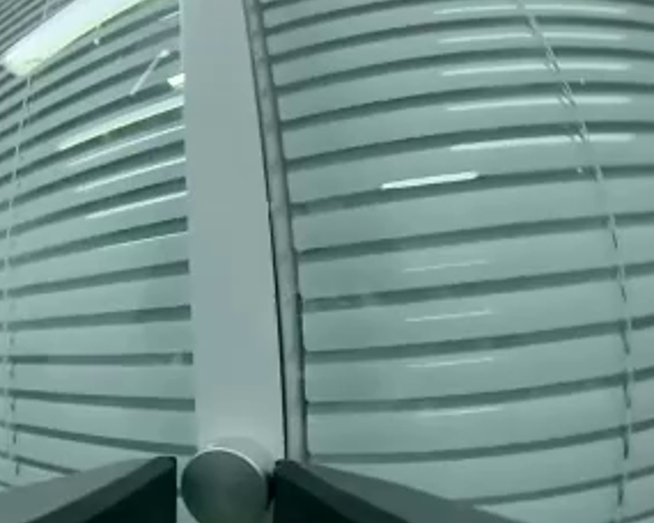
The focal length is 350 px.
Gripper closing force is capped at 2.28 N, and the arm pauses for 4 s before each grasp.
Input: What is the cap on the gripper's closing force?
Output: 2.28 N
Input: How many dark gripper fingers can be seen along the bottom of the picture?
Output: There are two dark gripper fingers.
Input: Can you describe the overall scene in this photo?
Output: Horizontal slatted blinds fill most of the view, split by a pale vertical post with a rounded object at its lower end. Dark gripper fingers come in from the bottom on either side of that round object. Bright streaks of light are reflected across the view.
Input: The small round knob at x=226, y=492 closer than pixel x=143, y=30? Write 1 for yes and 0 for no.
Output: 1
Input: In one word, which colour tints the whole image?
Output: Green
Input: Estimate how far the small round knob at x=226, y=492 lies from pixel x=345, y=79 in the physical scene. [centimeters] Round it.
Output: approx. 19 centimetres
